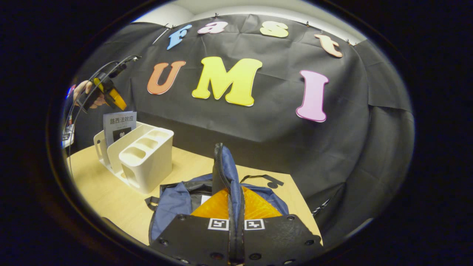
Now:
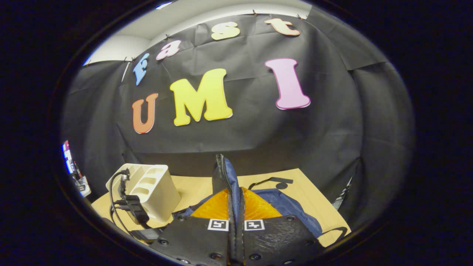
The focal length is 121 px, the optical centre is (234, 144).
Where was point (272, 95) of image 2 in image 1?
[295, 101]
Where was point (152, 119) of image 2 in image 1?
[170, 83]
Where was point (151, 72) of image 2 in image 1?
[187, 42]
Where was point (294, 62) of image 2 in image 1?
[326, 80]
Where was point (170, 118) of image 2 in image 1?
[190, 88]
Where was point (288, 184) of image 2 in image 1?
[278, 185]
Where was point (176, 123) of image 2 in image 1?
[193, 94]
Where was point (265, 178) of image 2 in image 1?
[259, 174]
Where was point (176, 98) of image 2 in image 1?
[203, 72]
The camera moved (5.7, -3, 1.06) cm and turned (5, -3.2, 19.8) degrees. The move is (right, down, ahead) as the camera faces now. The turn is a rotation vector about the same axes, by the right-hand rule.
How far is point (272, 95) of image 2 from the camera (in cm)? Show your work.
Same point in image 1: (295, 101)
Lens distortion: too large to triangulate
Estimated depth ≈ 47.5 cm
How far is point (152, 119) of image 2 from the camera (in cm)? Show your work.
Same point in image 1: (170, 83)
Lens distortion: too large to triangulate
Estimated depth ≈ 66.4 cm
